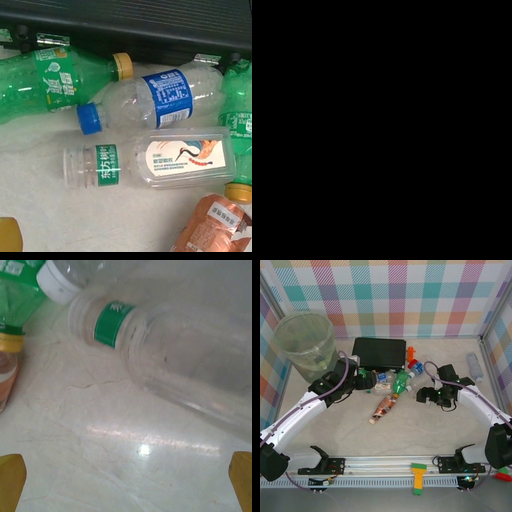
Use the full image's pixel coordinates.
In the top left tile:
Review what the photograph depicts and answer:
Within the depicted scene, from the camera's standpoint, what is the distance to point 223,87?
1.091 ft

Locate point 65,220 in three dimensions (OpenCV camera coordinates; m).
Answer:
(-0.058, 0.092, 0.292)

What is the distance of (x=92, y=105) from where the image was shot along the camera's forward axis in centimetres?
29.3

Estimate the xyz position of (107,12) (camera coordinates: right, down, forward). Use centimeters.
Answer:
(-1.9, -11.4, 29.7)

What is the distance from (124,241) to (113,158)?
90mm

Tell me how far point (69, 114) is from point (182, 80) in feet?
0.417

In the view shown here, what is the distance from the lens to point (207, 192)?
12.73 inches

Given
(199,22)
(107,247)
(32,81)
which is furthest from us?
(199,22)

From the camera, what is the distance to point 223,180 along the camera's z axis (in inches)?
10.97

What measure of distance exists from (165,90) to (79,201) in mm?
139

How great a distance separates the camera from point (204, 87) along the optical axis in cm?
30.1

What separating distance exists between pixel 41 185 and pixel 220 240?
0.178m

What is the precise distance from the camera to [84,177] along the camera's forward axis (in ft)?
0.878

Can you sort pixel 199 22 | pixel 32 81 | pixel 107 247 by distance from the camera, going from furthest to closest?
pixel 199 22
pixel 107 247
pixel 32 81

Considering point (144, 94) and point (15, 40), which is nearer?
point (144, 94)

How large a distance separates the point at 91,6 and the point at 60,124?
0.124m

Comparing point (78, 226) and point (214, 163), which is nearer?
point (214, 163)

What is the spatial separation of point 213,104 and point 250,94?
0.042m

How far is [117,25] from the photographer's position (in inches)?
11.63

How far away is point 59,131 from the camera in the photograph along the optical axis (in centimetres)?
31.7

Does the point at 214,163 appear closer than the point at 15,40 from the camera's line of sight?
Yes

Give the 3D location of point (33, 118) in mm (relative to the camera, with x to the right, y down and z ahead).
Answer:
(-95, -8, 317)

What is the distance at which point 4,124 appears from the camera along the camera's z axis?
11.54 inches
